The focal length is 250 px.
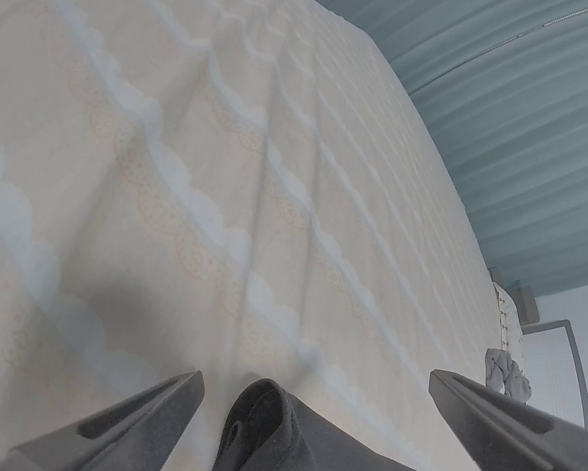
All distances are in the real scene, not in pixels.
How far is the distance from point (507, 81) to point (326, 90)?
1.316 metres

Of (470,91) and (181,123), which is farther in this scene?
(470,91)

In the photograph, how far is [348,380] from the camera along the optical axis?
155 millimetres

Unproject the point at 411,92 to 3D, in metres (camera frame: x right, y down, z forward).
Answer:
(0.616, -0.785, 1.147)

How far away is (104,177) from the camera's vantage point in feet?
0.300

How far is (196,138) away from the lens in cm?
13.6

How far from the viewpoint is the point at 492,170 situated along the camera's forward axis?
3.640 ft

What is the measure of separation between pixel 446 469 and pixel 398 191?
411 mm

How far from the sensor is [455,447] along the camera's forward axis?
9.46 inches

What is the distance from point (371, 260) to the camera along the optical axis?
22.7 cm

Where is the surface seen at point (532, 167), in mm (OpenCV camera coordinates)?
(1288, -409, 975)

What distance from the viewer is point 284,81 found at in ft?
0.741

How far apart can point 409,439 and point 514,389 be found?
603 millimetres

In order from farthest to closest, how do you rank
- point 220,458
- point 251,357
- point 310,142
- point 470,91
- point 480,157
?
point 480,157 > point 470,91 > point 310,142 > point 251,357 > point 220,458

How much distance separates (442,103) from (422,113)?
11.9 centimetres

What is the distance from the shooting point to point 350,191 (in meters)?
0.241

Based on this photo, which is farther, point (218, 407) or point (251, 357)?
point (251, 357)

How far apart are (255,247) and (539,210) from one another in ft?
5.644

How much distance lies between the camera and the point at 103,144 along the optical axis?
0.095 metres

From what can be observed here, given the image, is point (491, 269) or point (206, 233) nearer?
point (206, 233)

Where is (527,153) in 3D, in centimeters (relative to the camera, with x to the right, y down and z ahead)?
(123.8, -47.6, 96.2)

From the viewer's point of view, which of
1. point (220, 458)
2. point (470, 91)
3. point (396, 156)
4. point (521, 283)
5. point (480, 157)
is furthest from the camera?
point (521, 283)

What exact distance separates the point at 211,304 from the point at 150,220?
1.88 inches
